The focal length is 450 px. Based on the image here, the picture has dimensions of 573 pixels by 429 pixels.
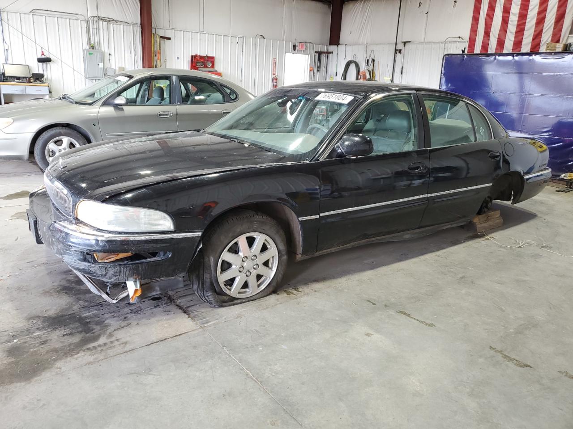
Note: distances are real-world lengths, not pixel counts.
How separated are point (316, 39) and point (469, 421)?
1452 cm

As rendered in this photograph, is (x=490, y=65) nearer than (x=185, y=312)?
No

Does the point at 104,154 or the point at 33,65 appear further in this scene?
the point at 33,65

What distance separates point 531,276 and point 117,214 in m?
3.24

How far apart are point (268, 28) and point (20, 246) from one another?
11585mm

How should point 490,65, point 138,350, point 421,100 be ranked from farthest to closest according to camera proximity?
point 490,65 > point 421,100 > point 138,350

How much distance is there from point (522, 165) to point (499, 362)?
8.65 feet

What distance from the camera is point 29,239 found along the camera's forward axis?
3.85 metres

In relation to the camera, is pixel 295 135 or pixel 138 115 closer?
pixel 295 135

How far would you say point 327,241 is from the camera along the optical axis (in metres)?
3.17

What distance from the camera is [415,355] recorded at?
99.3 inches

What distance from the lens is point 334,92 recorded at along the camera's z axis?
3.42m

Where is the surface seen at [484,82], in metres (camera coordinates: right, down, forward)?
(3.59, -2.39, 8.07)

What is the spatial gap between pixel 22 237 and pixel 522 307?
13.3 feet

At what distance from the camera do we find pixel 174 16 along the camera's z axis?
1165 cm

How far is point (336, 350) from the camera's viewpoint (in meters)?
2.53

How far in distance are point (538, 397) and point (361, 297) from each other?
1.22 meters

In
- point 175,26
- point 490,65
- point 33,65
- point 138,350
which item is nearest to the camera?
point 138,350

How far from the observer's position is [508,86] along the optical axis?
775 centimetres

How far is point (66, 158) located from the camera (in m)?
3.07

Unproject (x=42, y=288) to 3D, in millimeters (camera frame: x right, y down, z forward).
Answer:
(-1660, 502, 3037)

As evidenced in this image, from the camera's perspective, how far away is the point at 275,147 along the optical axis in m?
3.16

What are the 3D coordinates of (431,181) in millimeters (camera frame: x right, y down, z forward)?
(1170, -265, 3592)
